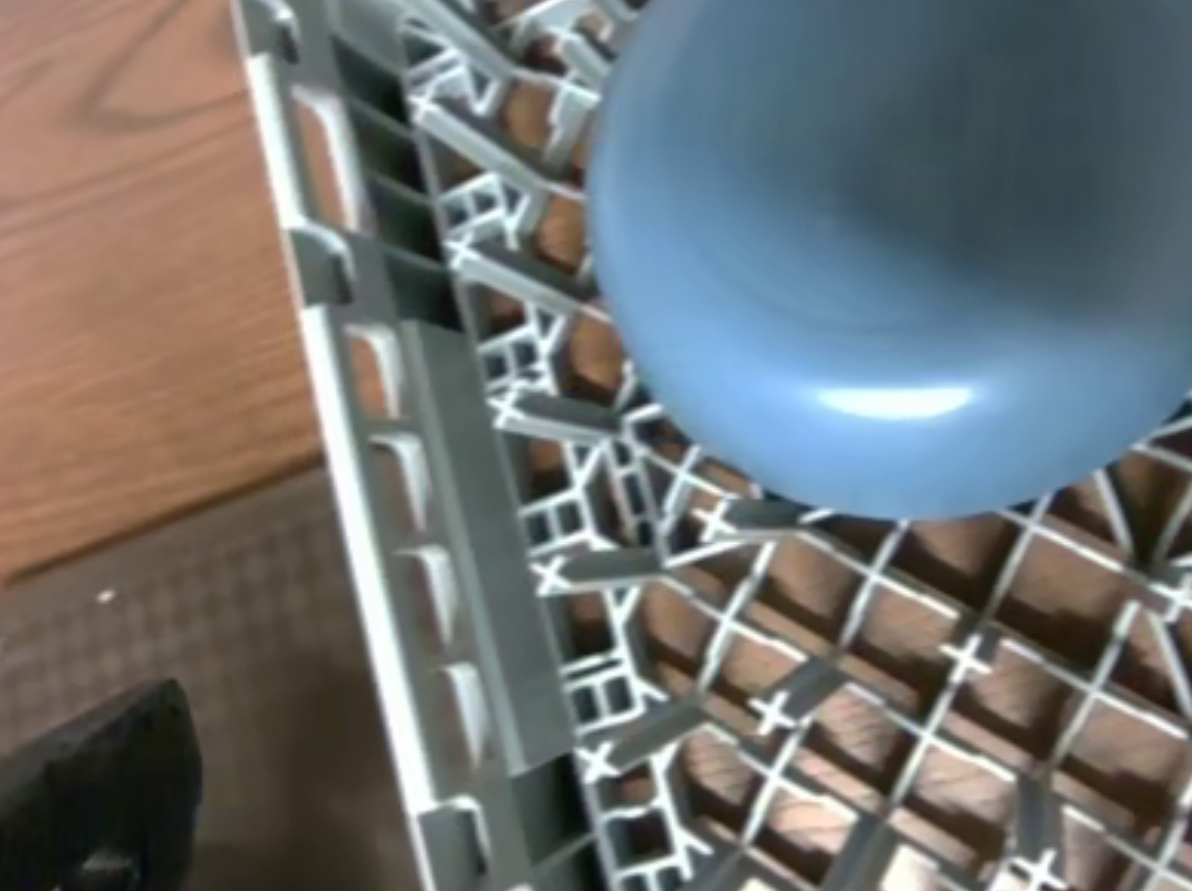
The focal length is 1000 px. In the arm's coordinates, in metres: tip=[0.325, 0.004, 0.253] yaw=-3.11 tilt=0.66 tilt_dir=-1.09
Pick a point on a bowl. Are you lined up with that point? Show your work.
Bowl: at (936, 188)
Where the gripper would land if lowered vertically: (952, 613)
Gap right in the image ≈ 0.008 m
Gap up in the image ≈ 0.109 m
Image right, in the arm's axes = (cos(yaw), sin(yaw)) = (cos(-3.11), sin(-3.11)) = (-1.000, -0.032)
Image up, in the arm's axes = (-sin(yaw), cos(yaw)) = (0.032, -1.000)
Move = gap right × image right + gap up × image up = 0.008 × (-1.000, -0.032) + 0.109 × (0.032, -1.000) = (-0.005, -0.109) m
Goal = tip + move = (0.325, 0.004) + (-0.005, -0.109) = (0.320, -0.105) m
Distance to move = √((-0.005)² + (-0.109)²) = 0.109 m
Lined up (within 0.02 m)? 0.109 ≥ 0.02, so no
